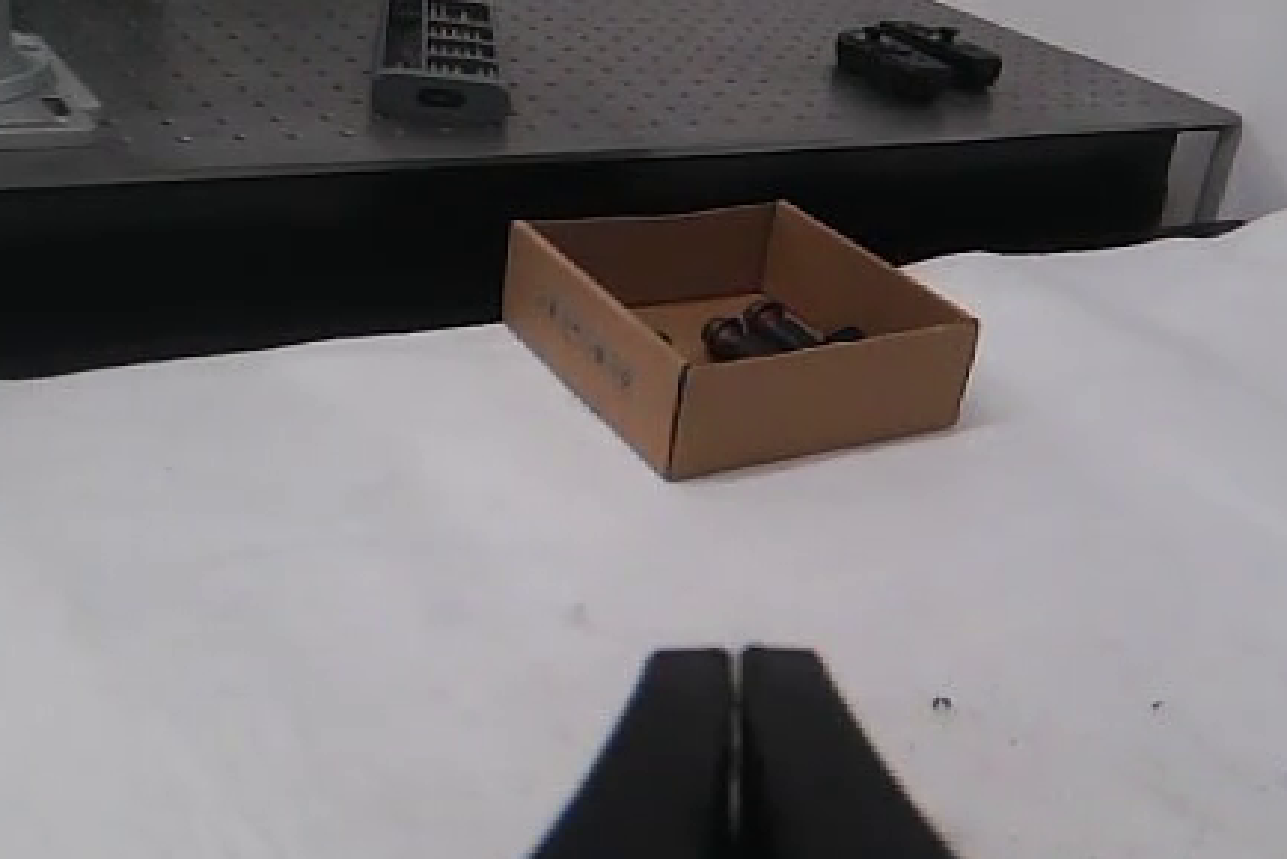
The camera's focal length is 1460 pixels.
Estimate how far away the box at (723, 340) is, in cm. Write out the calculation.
True size: about 18.5 cm
Edges: (540, 355), (973, 321)
Size in the image = sqrt((973 - 540)^2 + (355 - 321)^2) = 434 px
Distance from the camera = focal length * true size / size in the image = 1460 * 18.5 / 434 = 62.2 cm
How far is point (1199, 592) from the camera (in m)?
0.538
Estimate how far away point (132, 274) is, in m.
0.630
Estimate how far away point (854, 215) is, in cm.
84.2
